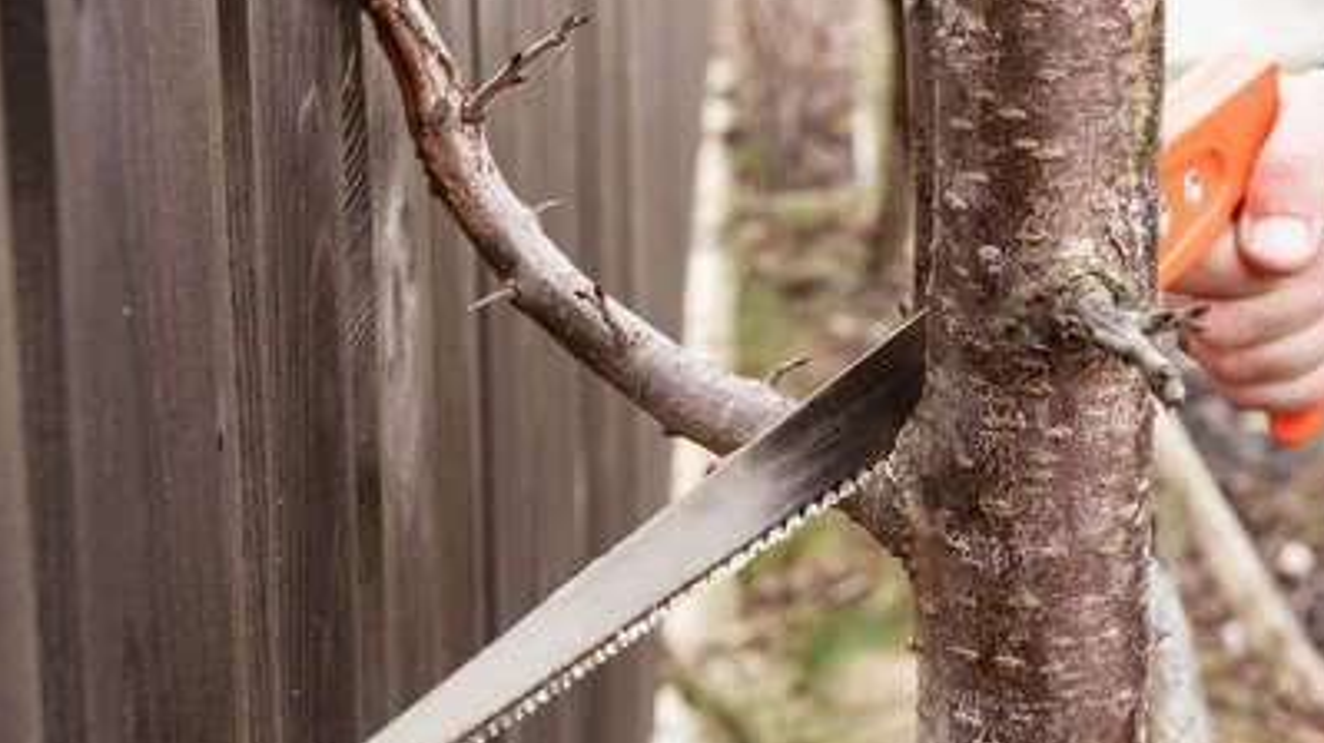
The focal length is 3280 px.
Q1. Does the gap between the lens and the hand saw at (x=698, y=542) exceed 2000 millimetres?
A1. nope

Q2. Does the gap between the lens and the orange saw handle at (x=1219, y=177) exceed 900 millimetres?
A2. yep

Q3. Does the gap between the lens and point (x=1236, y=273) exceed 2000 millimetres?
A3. nope

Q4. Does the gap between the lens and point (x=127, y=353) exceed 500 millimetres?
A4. yep

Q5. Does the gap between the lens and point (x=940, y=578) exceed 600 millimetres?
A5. yep

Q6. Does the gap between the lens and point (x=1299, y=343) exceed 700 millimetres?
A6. yep

